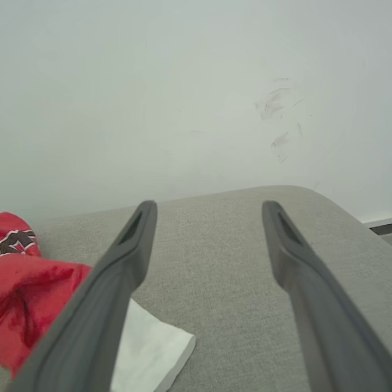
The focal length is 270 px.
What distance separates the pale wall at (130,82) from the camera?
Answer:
From where the picture was taken, the pale wall at (130,82) is about 53.9 cm away.
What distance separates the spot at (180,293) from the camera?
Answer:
From where the picture was taken, the spot at (180,293) is about 27.3 cm away.
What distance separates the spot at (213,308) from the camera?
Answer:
From where the picture was taken, the spot at (213,308) is about 25.5 cm away.
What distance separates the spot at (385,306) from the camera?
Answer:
From where the picture was taken, the spot at (385,306) is about 24.7 cm away.
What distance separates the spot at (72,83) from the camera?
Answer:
From where the picture was taken, the spot at (72,83) is about 52.4 cm away.
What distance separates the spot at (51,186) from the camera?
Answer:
From where the picture was taken, the spot at (51,186) is about 60.8 cm away.
